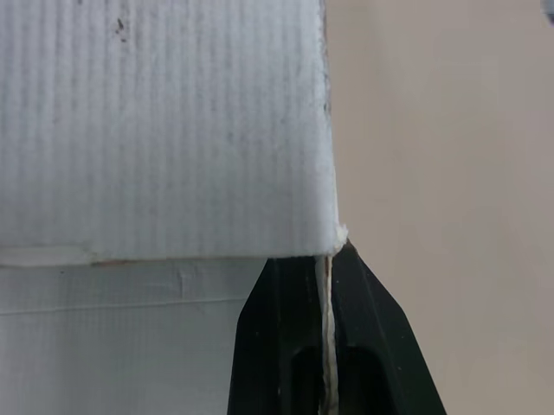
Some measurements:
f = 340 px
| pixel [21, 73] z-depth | 0.089 meters |
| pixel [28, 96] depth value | 0.088 meters |
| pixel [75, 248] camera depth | 0.087 meters |
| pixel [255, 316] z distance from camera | 0.066 meters |
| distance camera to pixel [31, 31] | 0.091 meters |
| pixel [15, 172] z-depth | 0.089 meters |
